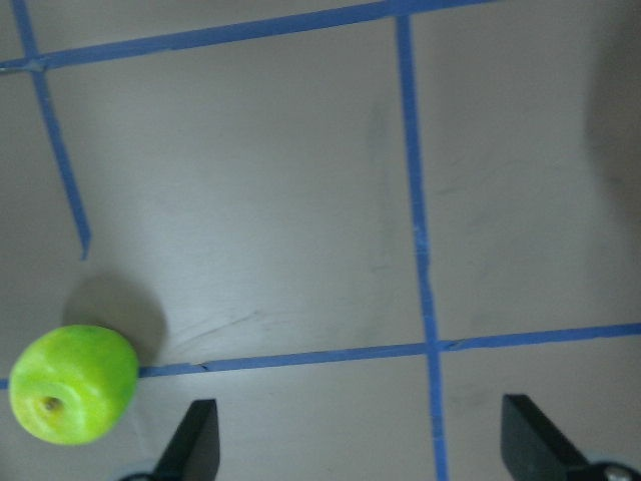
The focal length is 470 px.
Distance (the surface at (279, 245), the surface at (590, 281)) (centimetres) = 22.3
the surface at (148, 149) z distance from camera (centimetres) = 32.0
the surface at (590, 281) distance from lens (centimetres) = 33.1
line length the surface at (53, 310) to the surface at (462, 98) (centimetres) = 34.0
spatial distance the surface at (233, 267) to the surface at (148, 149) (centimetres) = 10.1
